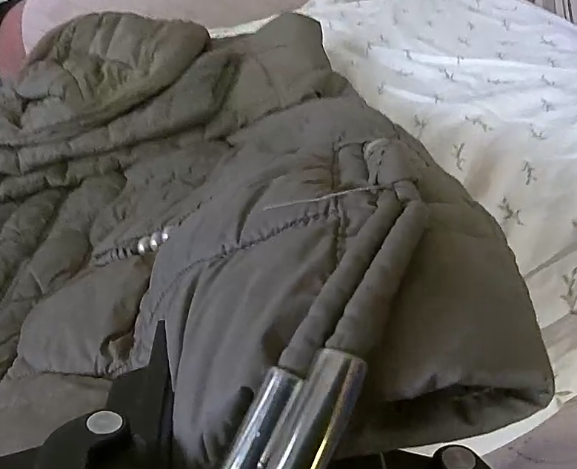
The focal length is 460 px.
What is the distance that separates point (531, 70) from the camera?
1.275ft

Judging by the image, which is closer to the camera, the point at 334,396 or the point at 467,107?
the point at 334,396

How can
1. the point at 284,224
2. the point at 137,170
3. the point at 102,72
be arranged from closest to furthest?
the point at 284,224, the point at 137,170, the point at 102,72

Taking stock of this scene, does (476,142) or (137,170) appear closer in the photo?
(476,142)

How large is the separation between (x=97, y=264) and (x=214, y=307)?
217 millimetres

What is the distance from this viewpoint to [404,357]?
0.237 ft

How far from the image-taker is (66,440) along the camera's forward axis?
0.216 ft

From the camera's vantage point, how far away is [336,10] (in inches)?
25.61

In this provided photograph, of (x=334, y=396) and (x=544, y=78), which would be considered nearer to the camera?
(x=334, y=396)

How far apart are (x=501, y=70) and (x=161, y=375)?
0.438 metres

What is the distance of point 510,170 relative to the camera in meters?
0.282

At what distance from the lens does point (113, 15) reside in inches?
19.21

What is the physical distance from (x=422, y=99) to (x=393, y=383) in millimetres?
365

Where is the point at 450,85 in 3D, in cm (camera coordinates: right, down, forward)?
(16.0, -13.8, 40.3)

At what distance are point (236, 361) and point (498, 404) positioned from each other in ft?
0.170

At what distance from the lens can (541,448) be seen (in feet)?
0.550

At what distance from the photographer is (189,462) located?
0.233 ft

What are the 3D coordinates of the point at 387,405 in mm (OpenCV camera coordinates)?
(18, 29, 73)

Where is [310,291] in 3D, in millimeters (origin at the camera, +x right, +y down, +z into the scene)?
(4, 10, 79)

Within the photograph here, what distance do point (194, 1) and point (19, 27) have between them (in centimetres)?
35.0

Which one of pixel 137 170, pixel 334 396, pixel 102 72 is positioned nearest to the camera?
pixel 334 396

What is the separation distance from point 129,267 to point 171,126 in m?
0.164

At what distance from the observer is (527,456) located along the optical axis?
16.8 cm
